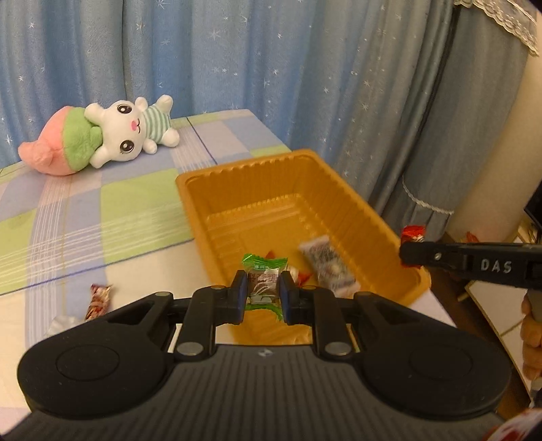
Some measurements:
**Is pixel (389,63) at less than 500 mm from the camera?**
no

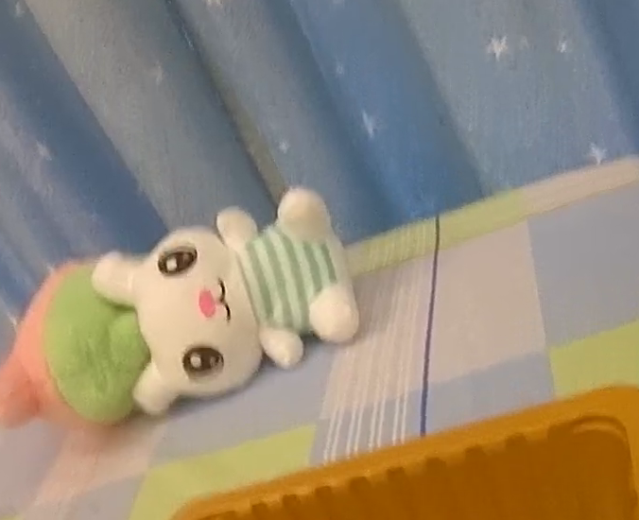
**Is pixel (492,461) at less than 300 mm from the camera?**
yes

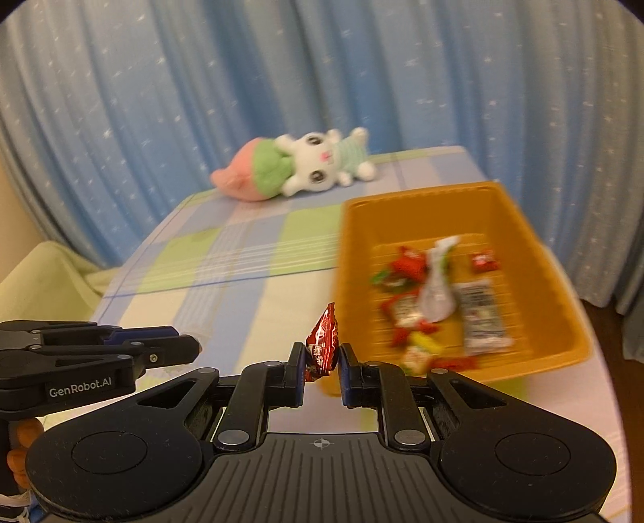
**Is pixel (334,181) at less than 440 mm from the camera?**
no

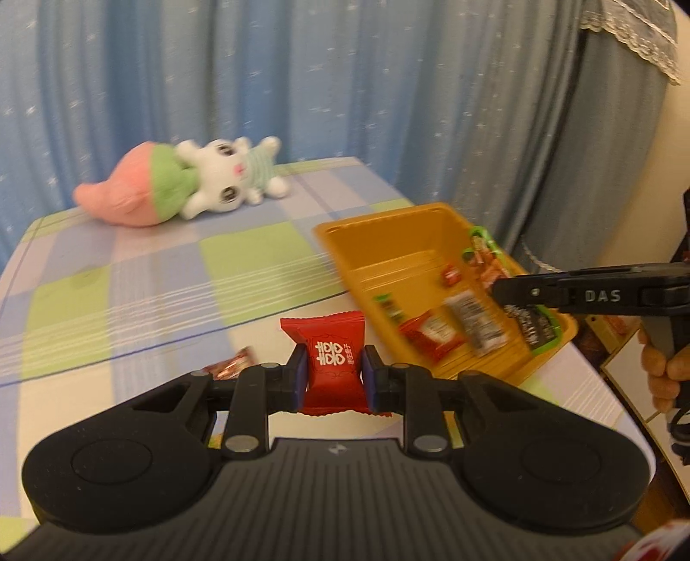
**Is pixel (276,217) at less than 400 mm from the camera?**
no

